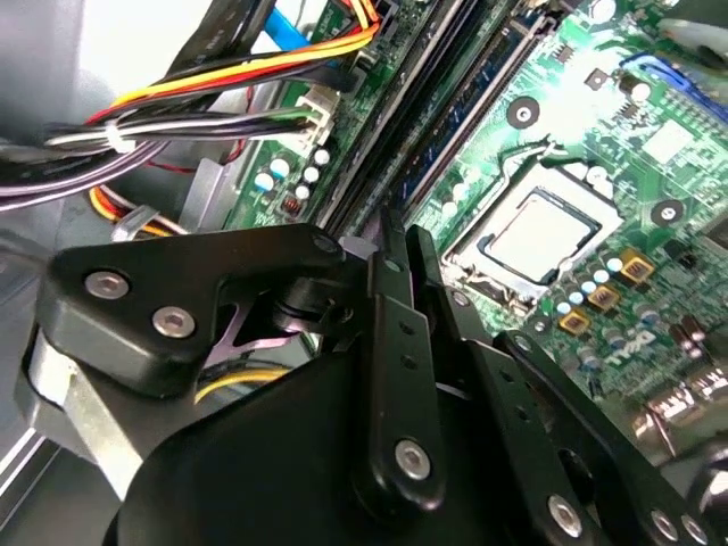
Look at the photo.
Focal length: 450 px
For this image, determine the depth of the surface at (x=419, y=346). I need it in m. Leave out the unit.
0.091
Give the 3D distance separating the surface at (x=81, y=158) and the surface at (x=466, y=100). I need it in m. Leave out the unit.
0.128
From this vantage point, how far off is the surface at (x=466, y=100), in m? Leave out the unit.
0.160
